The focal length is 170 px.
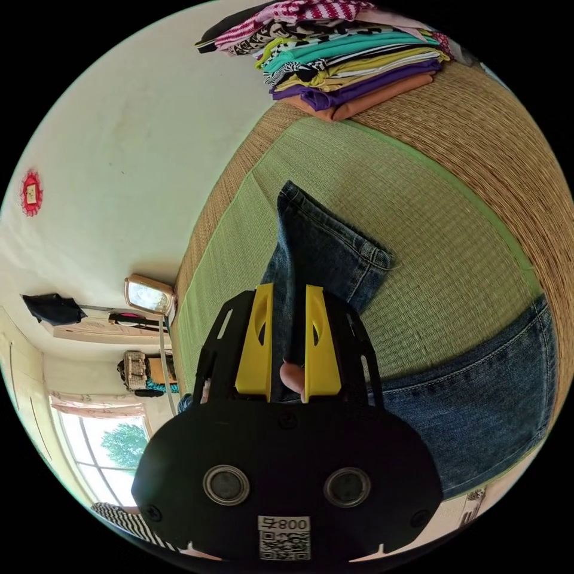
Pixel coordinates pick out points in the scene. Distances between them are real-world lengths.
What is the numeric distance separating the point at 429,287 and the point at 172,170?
2.774ft

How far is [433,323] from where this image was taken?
0.389 feet

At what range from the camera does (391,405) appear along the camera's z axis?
130mm

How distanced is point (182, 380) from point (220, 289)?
2.673ft

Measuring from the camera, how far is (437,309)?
0.118 metres

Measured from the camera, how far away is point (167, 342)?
1.853 metres

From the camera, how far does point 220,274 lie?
45.6 centimetres

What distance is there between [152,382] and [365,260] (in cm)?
297.8

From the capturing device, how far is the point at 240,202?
413 millimetres

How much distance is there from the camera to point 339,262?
192mm

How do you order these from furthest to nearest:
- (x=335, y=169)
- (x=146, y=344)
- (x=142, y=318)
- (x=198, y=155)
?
1. (x=146, y=344)
2. (x=142, y=318)
3. (x=198, y=155)
4. (x=335, y=169)

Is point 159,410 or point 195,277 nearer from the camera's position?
point 195,277

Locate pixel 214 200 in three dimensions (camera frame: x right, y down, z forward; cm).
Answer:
(-30.2, -37.3, 58.3)

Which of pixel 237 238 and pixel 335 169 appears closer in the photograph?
pixel 335 169

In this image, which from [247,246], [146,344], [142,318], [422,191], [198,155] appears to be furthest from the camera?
[146,344]

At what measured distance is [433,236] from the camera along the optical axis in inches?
4.82

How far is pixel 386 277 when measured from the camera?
6.17 inches

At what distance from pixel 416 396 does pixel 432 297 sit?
9.6cm

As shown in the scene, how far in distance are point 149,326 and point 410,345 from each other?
175.3 cm

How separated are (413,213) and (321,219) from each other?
4.46 inches

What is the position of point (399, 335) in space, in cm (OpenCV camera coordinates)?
(10.9, 4.3, 14.2)

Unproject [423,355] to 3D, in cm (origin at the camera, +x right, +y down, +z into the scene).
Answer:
(12.7, 5.9, 12.1)

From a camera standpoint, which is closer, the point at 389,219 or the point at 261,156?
the point at 389,219
